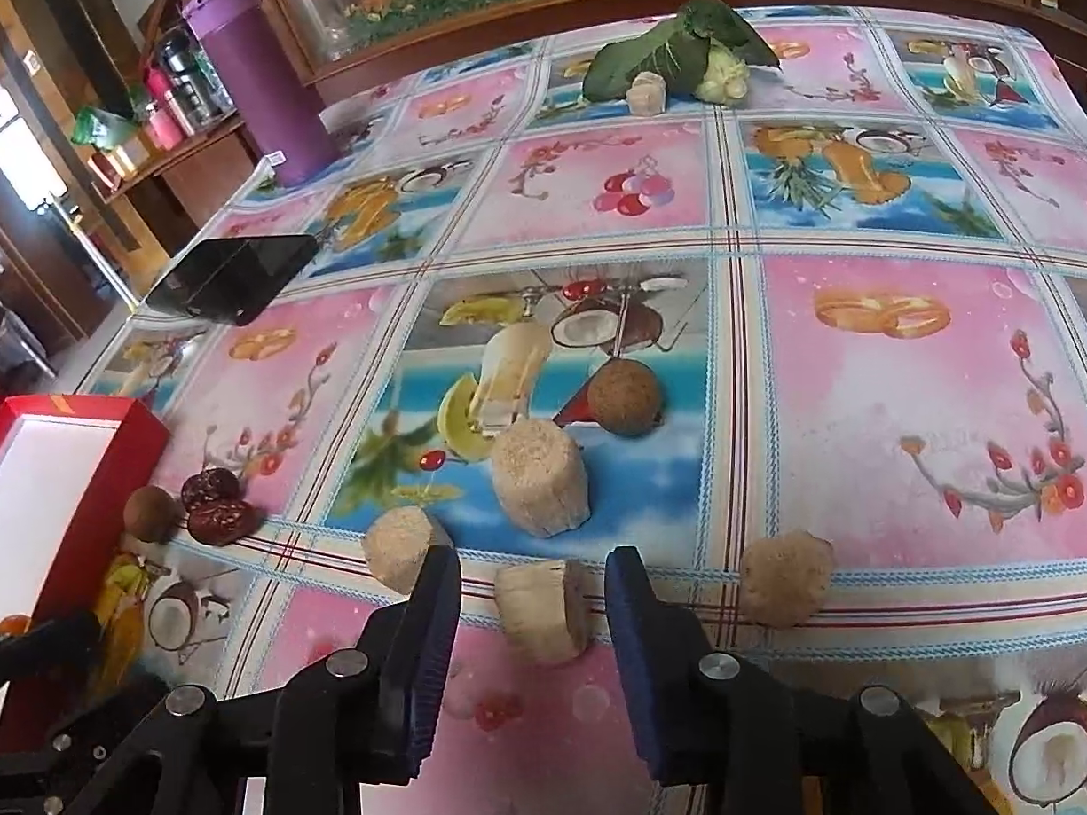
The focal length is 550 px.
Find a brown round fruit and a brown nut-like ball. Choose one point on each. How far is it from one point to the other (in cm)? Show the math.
Brown round fruit: pixel (212, 483), depth ≈ 19.1 cm
Brown nut-like ball: pixel (626, 399), depth ≈ 15.0 cm
Difference in the image plane ≈ 15.6 cm
Depth difference = 19.1 - 15.0 = 4.1 cm
Straight-line distance = sqrt(difference in the image plane^2 + depth difference^2) = sqrt(15.6^2 + 4.1^2) = 16.1 cm
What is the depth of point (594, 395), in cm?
15.7
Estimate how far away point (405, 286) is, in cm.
25.3
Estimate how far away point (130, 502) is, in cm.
18.9
